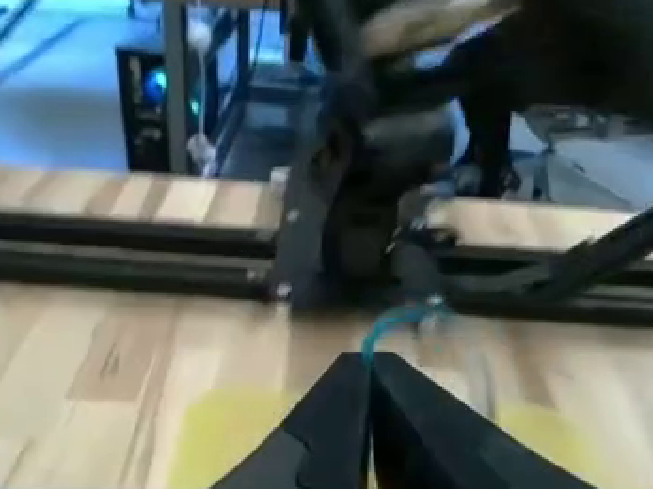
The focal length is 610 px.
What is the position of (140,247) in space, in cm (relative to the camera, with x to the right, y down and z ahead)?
(-15.1, 0.2, 49.3)

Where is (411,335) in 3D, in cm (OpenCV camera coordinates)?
(6.1, 6.6, 43.7)

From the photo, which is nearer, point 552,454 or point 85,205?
point 552,454

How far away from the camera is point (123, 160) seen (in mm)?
2455

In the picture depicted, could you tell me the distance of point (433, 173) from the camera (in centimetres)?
40.0

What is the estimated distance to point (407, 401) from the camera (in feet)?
0.275

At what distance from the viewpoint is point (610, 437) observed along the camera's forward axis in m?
0.369

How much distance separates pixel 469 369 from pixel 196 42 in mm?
1766

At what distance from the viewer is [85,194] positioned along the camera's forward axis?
22.54 inches

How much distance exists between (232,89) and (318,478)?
2.610m

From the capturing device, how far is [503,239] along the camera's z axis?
557mm

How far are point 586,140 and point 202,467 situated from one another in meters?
2.281

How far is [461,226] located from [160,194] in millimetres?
286

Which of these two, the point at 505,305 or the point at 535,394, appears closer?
the point at 535,394

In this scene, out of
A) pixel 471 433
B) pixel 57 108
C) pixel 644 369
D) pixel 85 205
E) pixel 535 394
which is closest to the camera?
pixel 471 433

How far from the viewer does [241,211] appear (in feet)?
1.846

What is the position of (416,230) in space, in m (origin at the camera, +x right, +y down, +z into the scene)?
(0.073, -0.011, 0.500)

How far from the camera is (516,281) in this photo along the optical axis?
1.487ft

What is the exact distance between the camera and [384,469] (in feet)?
0.287

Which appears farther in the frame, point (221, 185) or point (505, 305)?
point (221, 185)

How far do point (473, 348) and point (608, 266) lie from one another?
11.2cm

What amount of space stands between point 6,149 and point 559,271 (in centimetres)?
247.8

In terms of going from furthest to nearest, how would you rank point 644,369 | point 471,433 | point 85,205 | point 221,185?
1. point 221,185
2. point 85,205
3. point 644,369
4. point 471,433
